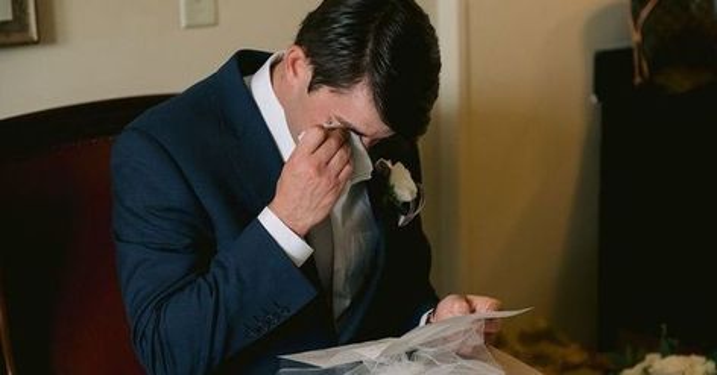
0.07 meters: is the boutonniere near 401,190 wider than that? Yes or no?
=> no
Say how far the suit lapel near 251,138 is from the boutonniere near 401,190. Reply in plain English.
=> About 0.23 meters apart.
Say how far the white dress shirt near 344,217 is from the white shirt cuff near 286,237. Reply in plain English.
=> That's roughly 0.21 meters.
